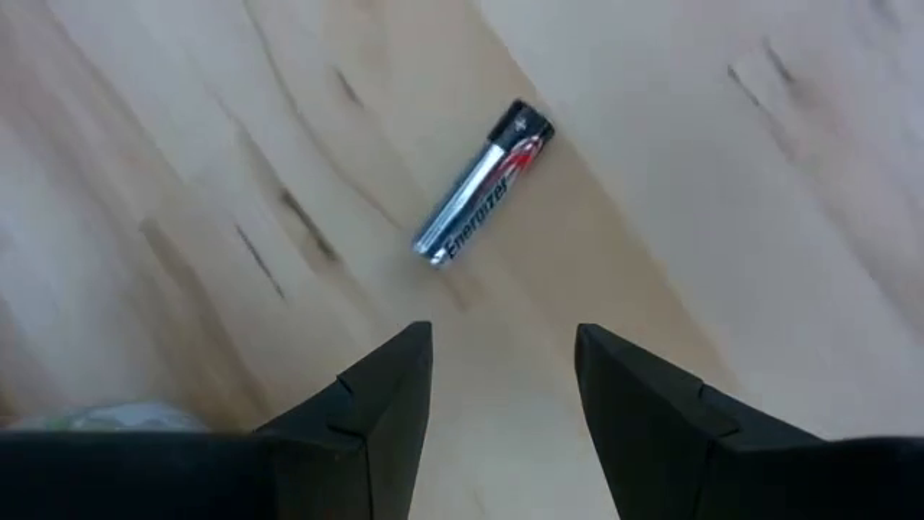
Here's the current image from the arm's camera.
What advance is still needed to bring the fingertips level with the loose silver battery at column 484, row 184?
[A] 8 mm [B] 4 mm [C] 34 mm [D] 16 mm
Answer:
[C] 34 mm
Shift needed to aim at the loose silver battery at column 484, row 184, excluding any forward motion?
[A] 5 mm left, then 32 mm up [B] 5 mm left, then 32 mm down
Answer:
[A] 5 mm left, then 32 mm up
